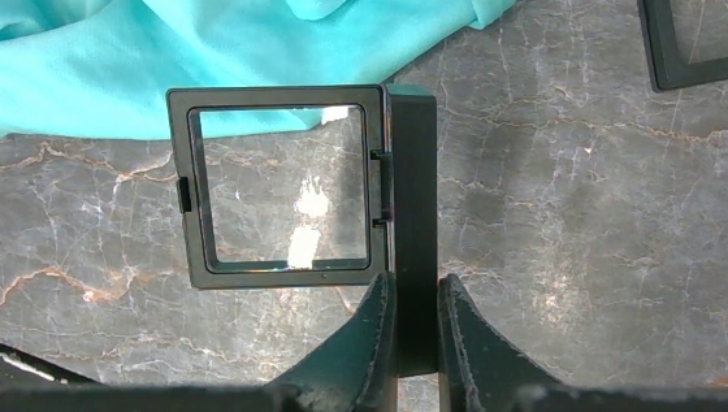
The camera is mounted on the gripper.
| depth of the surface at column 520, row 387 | 0.07 meters |
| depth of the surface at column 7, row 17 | 0.29 meters |
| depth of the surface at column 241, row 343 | 0.29 meters |
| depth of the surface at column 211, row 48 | 0.27 meters |
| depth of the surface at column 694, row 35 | 0.24 meters |
